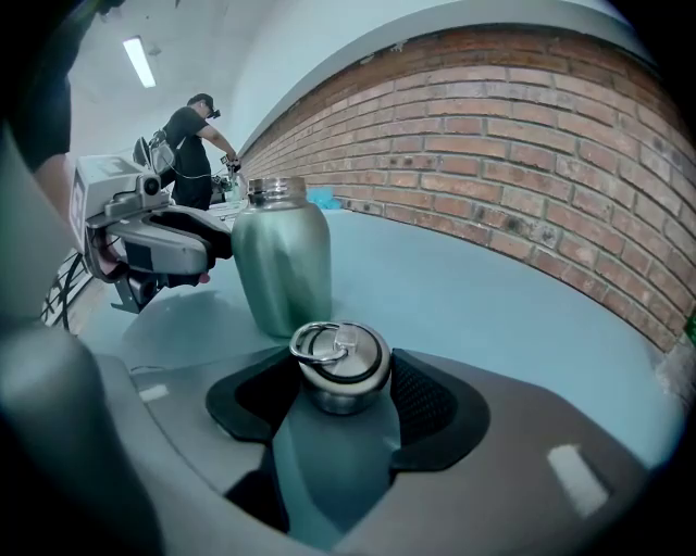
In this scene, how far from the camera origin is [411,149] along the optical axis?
0.414 metres

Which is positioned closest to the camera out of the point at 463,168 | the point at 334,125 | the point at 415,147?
the point at 463,168

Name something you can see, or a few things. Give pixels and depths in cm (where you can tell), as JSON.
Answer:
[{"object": "bottle", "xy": [281, 266], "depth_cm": 9.5}, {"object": "brick wall", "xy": [522, 163]}, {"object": "lid", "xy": [340, 364], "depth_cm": 7.1}]

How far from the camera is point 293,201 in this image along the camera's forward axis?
3.51 inches

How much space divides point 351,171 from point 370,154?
114 mm

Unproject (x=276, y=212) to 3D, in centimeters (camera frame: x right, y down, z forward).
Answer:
(-3.8, -3.4, 8.4)

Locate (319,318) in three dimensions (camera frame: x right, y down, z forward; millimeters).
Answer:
(-21, 36, 130)

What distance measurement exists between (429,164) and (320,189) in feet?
1.518

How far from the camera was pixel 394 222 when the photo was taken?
0.532m

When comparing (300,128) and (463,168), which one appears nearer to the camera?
(463,168)

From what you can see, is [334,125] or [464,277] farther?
[334,125]

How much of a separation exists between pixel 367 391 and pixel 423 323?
10.9 cm

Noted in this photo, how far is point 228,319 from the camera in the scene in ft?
0.469

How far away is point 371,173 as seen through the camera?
0.556 m

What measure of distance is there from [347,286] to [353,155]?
62.6 centimetres

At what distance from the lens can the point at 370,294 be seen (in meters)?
0.192

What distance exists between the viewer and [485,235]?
1.136 ft

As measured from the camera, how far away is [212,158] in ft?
7.177
